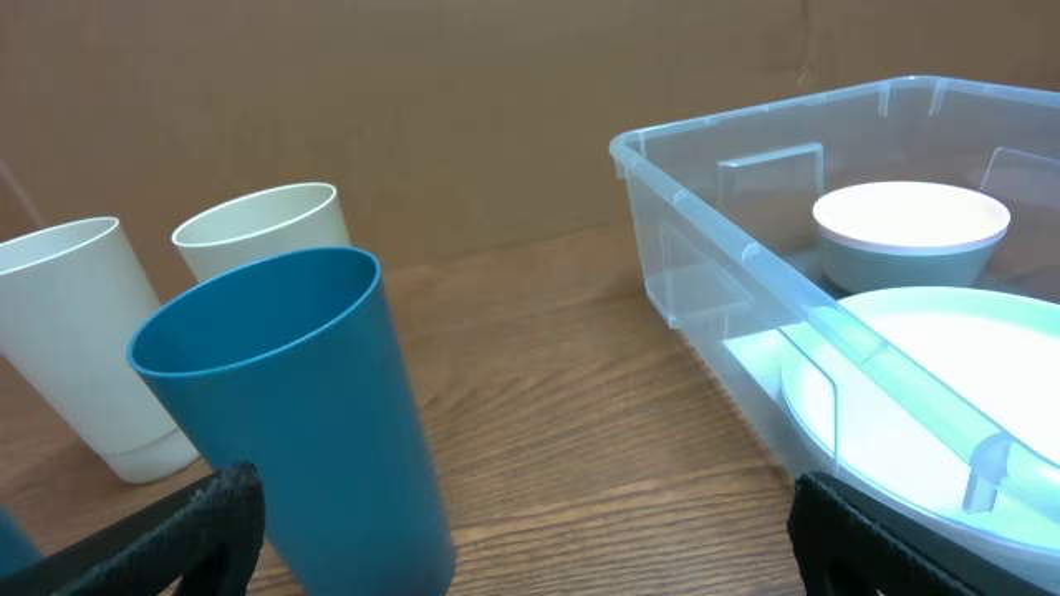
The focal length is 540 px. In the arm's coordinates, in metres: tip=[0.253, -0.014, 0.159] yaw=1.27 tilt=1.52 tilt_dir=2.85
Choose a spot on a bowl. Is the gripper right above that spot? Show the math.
Bowl: pixel (906, 232)
Going straight down, the gripper lands: below the image
Error right in the image ≈ 0.248 m
Error up in the image ≈ 0.284 m
Image right, in the arm's axes = (cos(yaw), sin(yaw)) = (cos(1.27), sin(1.27)) = (0.296, 0.955)
Image up, in the arm's axes = (-sin(yaw), cos(yaw)) = (-0.955, 0.296)
Move = error right × image right + error up × image up = 0.248 × (0.296, 0.955) + 0.284 × (-0.955, 0.296) = (-0.198, 0.321) m
Goal = tip + move = (0.253, -0.014) + (-0.198, 0.321) = (0.055, 0.307) m
Length of the move = √((-0.198)² + 0.321²) = 0.377 m
Lined up (within 0.02 m)? 0.377 ≥ 0.02, so no
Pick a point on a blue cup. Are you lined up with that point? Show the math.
Blue cup: pixel (343, 447)
Going straight down, the gripper lands: below the image
Error right in the image ≈ -0.076 m
Error up in the image ≈ 0.073 m
Image right, in the arm's axes = (cos(yaw), sin(yaw)) = (cos(1.27), sin(1.27)) = (0.296, 0.955)
Image up, in the arm's axes = (-sin(yaw), cos(yaw)) = (-0.955, 0.296)
Move = error right × image right + error up × image up = -0.076 × (0.296, 0.955) + 0.073 × (-0.955, 0.296) = (-0.092, -0.051) m
Goal = tip + move = (0.253, -0.014) + (-0.092, -0.051) = (0.161, -0.065) m
Length of the move = √((-0.092)² + (-0.051)²) = 0.105 m
Lined up (within 0.02 m)? 0.105 ≥ 0.02, so no
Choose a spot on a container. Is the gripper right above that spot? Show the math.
Container: pixel (731, 173)
Going straight down, the gripper lands: below the image
Error right in the image ≈ 0.155 m
Error up in the image ≈ 0.379 m
Image right, in the arm's axes = (cos(yaw), sin(yaw)) = (cos(1.27), sin(1.27)) = (0.296, 0.955)
Image up, in the arm's axes = (-sin(yaw), cos(yaw)) = (-0.955, 0.296)
Move = error right × image right + error up × image up = 0.155 × (0.296, 0.955) + 0.379 × (-0.955, 0.296) = (-0.316, 0.260) m
Goal = tip + move = (0.253, -0.014) + (-0.316, 0.260) = (-0.063, 0.246) m
Length of the move = √((-0.316)² + 0.260²) = 0.409 m
Lined up (within 0.02 m)? 0.409 ≥ 0.02, so no
